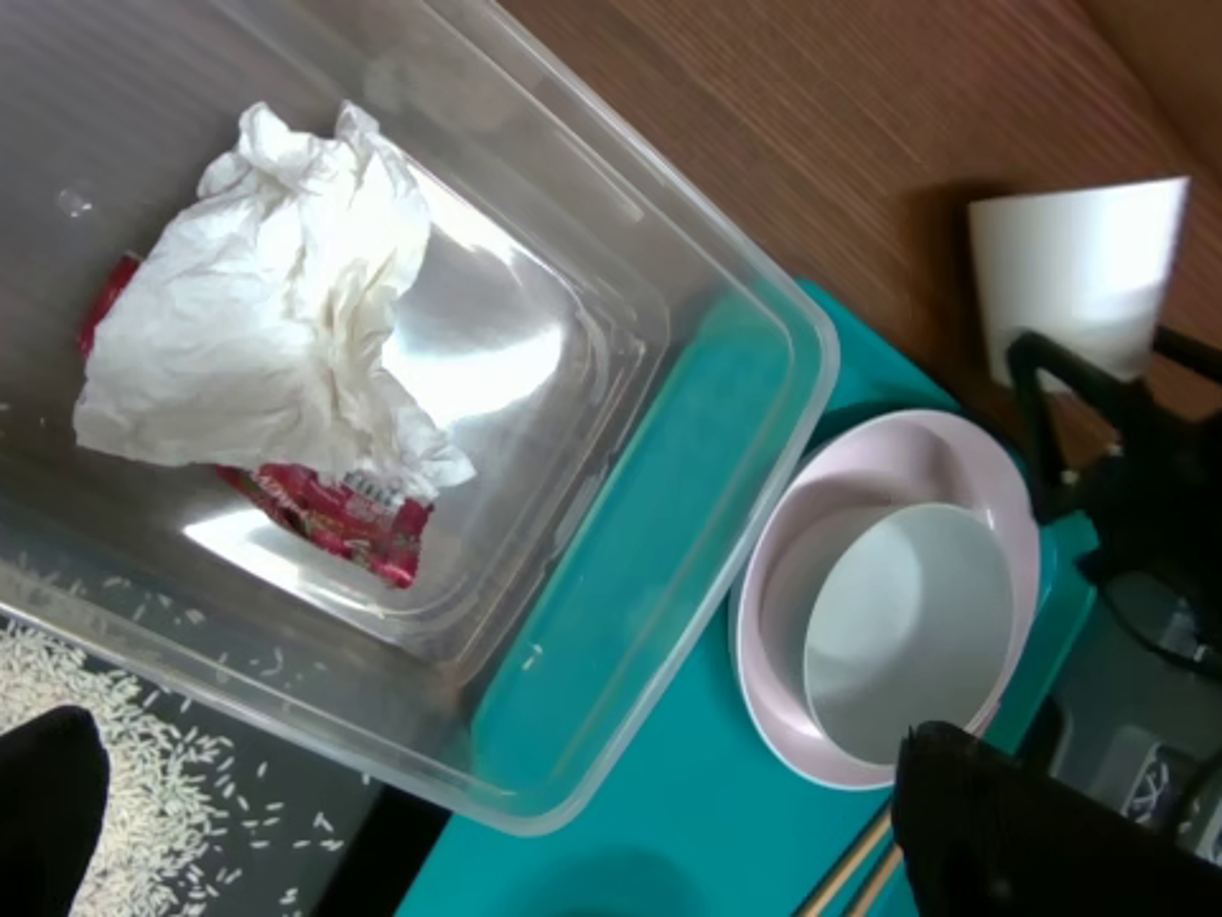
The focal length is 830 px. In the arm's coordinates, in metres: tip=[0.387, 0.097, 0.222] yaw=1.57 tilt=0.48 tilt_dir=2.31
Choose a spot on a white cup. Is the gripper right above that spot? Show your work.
White cup: at (1075, 245)
Where the gripper would land: (294, 486)
Gap right in the image ≈ 0.310 m
Gap up in the image ≈ 0.089 m
Image right, in the arm's axes = (cos(yaw), sin(yaw)) = (cos(1.57), sin(1.57)) = (0.001, 1.000)
Image up, in the arm's axes = (-sin(yaw), cos(yaw)) = (-1.000, 0.001)
Move = gap right * image right + gap up * image up = 0.310 * (0.001, 1.000) + 0.089 * (-1.000, 0.001) = (-0.089, 0.310) m
Target = tip + move = (0.387, 0.097) + (-0.089, 0.310) = (0.298, 0.407) m
Distance to move = sqrt((-0.089)^2 + 0.310^2) = 0.323 m
Lined up (within 0.02 m)? 0.323 >= 0.02, so no
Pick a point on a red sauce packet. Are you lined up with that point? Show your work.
Red sauce packet: at (357, 520)
Where the gripper would land: (294, 486)
Gap right in the image ≈ 0.021 m
Gap up in the image ≈ -0.013 m
Image right, in the arm's axes = (cos(yaw), sin(yaw)) = (cos(1.57), sin(1.57)) = (0.001, 1.000)
Image up, in the arm's axes = (-sin(yaw), cos(yaw)) = (-1.000, 0.001)
Move = gap right * image right + gap up * image up = 0.021 * (0.001, 1.000) + (-0.013) * (-1.000, 0.001) = (0.013, 0.021) m
Target = tip + move = (0.387, 0.097) + (0.013, 0.021) = (0.400, 0.118) m
Distance to move = sqrt(0.013^2 + 0.021^2) = 0.025 m
Lined up (within 0.02 m)? 0.025 >= 0.02, so no
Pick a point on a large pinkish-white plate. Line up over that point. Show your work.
Large pinkish-white plate: at (917, 457)
Where the gripper would land: (294, 486)
Gap right in the image ≈ 0.295 m
Gap up in the image ≈ -0.006 m (measured parallel to the ground, though from here the point appears above the landing spot)
Image right, in the arm's axes = (cos(yaw), sin(yaw)) = (cos(1.57), sin(1.57)) = (0.001, 1.000)
Image up, in the arm's axes = (-sin(yaw), cos(yaw)) = (-1.000, 0.001)
Move = gap right * image right + gap up * image up = 0.295 * (0.001, 1.000) + (-0.006) * (-1.000, 0.001) = (0.006, 0.295) m
Target = tip + move = (0.387, 0.097) + (0.006, 0.295) = (0.393, 0.392) m
Distance to move = sqrt(0.006^2 + 0.295^2) = 0.295 m
Lined up before the move (within 0.02 m)? 0.295 >= 0.02, so no
